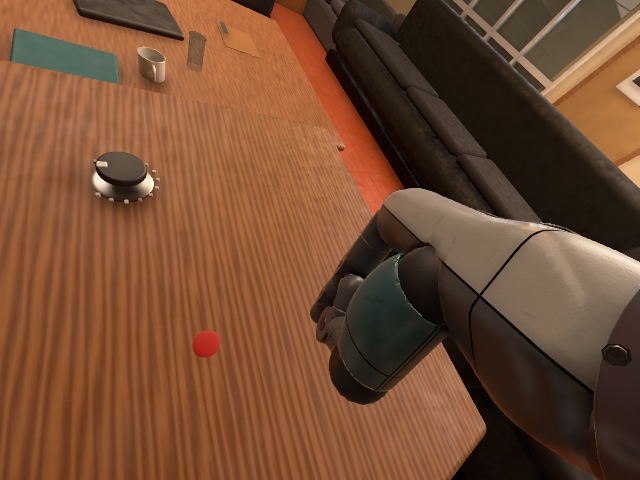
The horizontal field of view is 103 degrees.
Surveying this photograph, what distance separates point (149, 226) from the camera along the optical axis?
44.6cm

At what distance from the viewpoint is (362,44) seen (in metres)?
2.948

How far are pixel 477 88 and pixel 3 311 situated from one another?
3615 mm

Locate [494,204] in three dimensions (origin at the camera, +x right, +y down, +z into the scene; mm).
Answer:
(1422, -289, 2067)

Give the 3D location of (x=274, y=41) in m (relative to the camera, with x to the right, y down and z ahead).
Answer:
(-0.348, -1.517, 1.938)

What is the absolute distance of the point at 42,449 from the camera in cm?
27.3

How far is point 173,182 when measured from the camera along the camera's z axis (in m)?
0.512

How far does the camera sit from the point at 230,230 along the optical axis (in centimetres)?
51.9

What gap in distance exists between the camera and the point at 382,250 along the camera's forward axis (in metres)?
0.164

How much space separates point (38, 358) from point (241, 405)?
0.255 m

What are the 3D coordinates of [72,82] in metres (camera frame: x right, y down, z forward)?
(-0.506, -0.322, 0.519)

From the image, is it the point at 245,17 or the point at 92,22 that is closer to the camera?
the point at 92,22

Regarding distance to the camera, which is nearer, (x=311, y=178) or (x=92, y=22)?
(x=311, y=178)

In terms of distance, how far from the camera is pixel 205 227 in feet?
1.626

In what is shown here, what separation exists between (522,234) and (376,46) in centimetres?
356.4

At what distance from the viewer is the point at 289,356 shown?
0.447 meters

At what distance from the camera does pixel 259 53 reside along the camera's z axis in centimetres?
172.3

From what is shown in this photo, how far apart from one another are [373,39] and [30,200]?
349.5 centimetres

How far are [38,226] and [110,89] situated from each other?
364 millimetres

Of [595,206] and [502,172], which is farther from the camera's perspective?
[502,172]

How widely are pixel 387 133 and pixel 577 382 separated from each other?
3081 millimetres

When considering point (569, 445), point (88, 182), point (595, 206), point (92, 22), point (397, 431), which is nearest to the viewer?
point (569, 445)

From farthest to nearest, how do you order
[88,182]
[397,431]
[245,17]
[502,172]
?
[502,172], [245,17], [397,431], [88,182]
